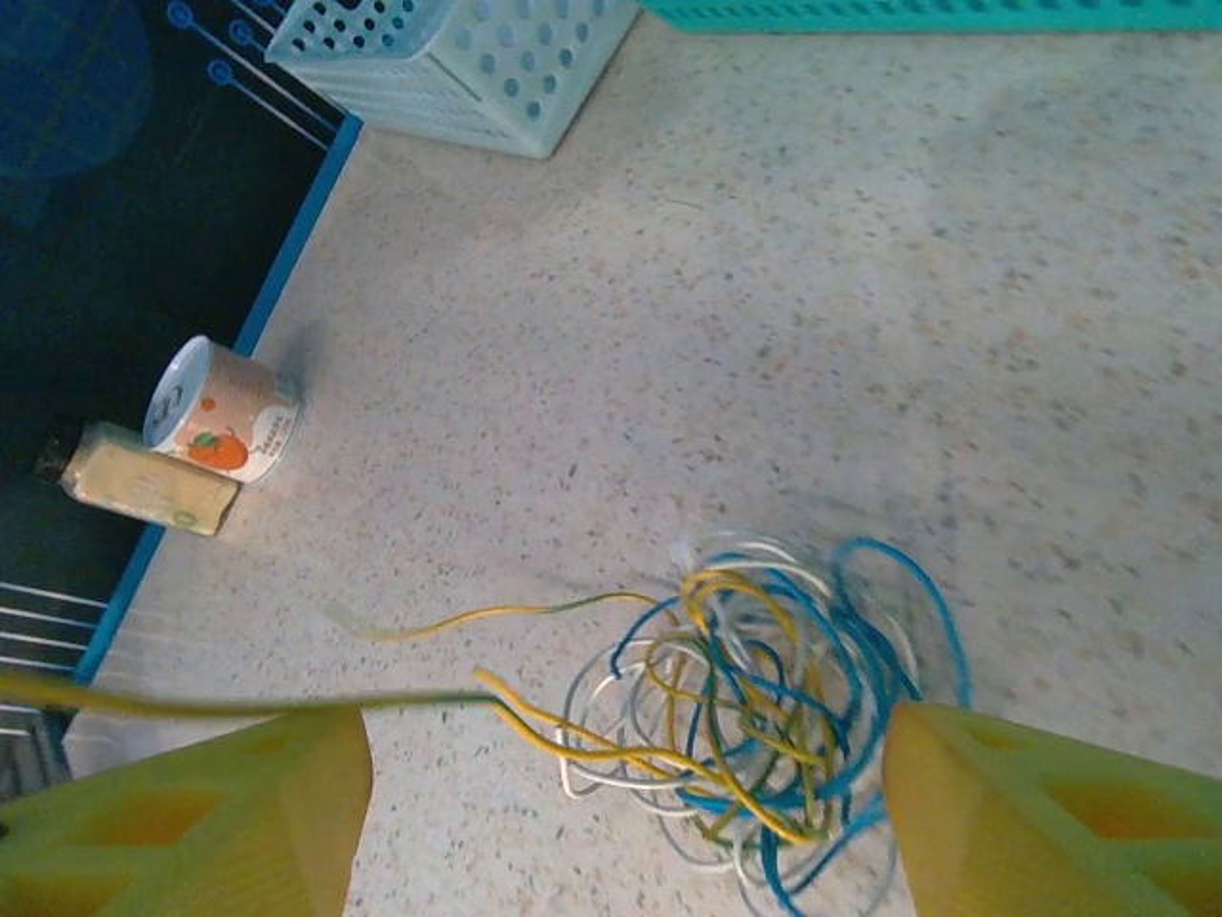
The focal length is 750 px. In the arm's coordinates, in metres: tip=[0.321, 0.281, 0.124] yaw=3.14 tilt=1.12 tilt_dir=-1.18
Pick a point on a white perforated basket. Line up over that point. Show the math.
White perforated basket: at (493, 75)
Spot straight below the gripper: (929, 808)
Gap right in the picture: about -0.109 m
Gap up in the picture: about 0.308 m
Picture right, in the arm's axes = (cos(yaw), sin(yaw)) = (cos(3.14), sin(3.14)) = (-1.000, 0.002)
Picture up, in the arm's axes = (-sin(yaw), cos(yaw)) = (-0.002, -1.000)
Move = gap right * picture right + gap up * picture up = -0.109 * (-1.000, 0.002) + 0.308 * (-0.002, -1.000) = (0.108, -0.308) m
Goal = tip + move = (0.321, 0.281) + (0.108, -0.308) = (0.429, -0.027) m
Length of the move = sqrt(0.108^2 + (-0.308)^2) = 0.326 m
Already lined up (within 0.02 m)? 0.326 >= 0.02, so no
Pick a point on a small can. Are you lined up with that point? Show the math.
Small can: at (222, 411)
Spot straight below the gripper: (929, 808)
Gap right in the picture: about -0.337 m
Gap up in the picture: about 0.226 m
Picture right, in the arm's axes = (cos(yaw), sin(yaw)) = (cos(3.14), sin(3.14)) = (-1.000, 0.002)
Picture up, in the arm's axes = (-sin(yaw), cos(yaw)) = (-0.002, -1.000)
Move = gap right * picture right + gap up * picture up = -0.337 * (-1.000, 0.002) + 0.226 * (-0.002, -1.000) = (0.337, -0.227) m
Goal = tip + move = (0.321, 0.281) + (0.337, -0.227) = (0.658, 0.054) m
Length of the move = sqrt(0.337^2 + (-0.227)^2) = 0.406 m
Lined up (within 0.02 m)? 0.406 >= 0.02, so no
